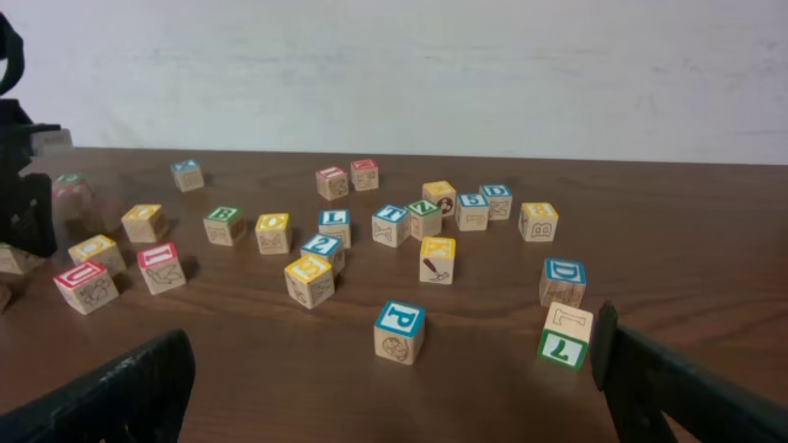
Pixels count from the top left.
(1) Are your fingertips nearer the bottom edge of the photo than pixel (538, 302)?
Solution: Yes.
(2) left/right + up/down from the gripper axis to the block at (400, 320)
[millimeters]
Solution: The gripper should go 7mm to the right and 112mm down.
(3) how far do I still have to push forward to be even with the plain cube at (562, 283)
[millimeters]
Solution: It's 198mm.
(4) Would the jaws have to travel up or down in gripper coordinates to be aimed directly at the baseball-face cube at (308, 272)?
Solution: It's down in the gripper's frame.
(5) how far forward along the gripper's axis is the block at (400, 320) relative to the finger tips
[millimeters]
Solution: 157mm from the fingertips.
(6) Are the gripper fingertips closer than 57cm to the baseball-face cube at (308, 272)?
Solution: yes
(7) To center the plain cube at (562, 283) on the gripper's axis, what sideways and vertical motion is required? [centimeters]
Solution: Shift 13.6cm to the right and 10.8cm down.
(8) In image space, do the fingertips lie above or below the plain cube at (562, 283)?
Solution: In the picture, the fingertips are below the plain cube at (562, 283).
